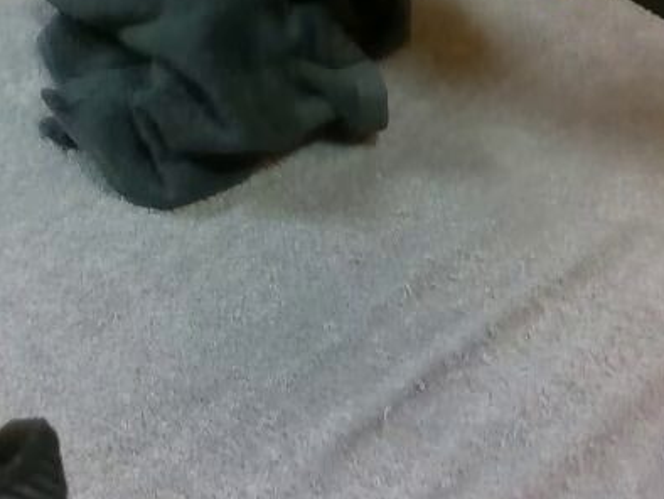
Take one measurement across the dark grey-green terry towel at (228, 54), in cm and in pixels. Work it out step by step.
Actual span ≈ 20.6 cm
Endpoints: (50, 73), (406, 37)
Span in the image = √((406 - 50)² + (73 - 37)²) = 358 px
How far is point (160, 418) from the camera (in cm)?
40.3
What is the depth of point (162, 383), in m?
0.41
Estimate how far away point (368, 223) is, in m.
0.50
